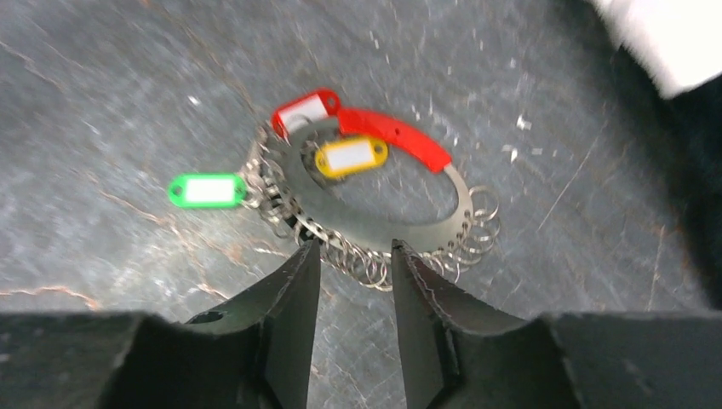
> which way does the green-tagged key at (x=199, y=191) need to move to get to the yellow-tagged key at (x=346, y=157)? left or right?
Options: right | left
right
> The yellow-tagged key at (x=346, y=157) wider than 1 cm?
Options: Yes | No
Yes
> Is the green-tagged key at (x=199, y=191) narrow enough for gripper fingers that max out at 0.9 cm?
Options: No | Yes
No
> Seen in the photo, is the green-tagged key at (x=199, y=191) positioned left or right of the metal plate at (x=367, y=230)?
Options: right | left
left
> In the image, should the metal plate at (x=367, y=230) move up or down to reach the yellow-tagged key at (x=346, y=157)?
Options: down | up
up
